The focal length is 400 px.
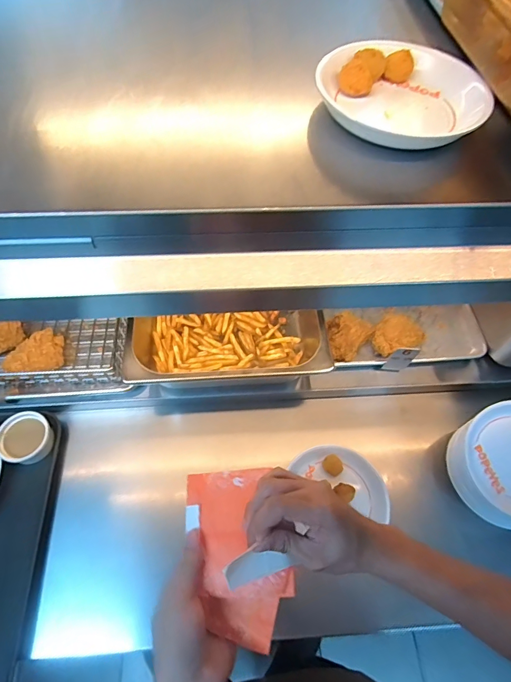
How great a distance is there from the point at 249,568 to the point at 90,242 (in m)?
0.33

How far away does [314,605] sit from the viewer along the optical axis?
2.055 feet

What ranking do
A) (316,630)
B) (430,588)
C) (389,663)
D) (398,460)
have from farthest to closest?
(389,663) > (398,460) > (316,630) > (430,588)

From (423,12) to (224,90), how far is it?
0.34 metres

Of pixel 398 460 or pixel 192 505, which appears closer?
pixel 192 505

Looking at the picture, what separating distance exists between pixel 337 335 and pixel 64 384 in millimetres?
486

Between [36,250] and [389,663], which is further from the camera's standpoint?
[389,663]

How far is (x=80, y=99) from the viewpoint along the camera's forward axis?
0.42 m

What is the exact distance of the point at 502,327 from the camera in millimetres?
677

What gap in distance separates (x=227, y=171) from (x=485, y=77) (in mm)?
280

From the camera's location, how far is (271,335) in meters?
0.74

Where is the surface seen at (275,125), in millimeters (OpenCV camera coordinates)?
(20, -214, 395)

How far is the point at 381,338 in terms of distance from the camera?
0.71m

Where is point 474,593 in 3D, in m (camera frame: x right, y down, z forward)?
(0.197, 0.227, 0.359)

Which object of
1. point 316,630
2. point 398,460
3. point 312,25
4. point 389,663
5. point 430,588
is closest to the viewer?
point 430,588

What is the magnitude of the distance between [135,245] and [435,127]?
32.3cm

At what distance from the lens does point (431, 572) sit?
36.1 cm

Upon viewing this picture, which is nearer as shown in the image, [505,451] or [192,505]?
[192,505]

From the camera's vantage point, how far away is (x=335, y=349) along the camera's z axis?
714 millimetres

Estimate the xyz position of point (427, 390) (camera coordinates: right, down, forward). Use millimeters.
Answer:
(316, 92, 733)

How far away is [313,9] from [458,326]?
57.6 cm

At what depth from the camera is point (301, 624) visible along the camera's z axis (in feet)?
2.01

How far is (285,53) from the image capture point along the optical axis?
1.569ft
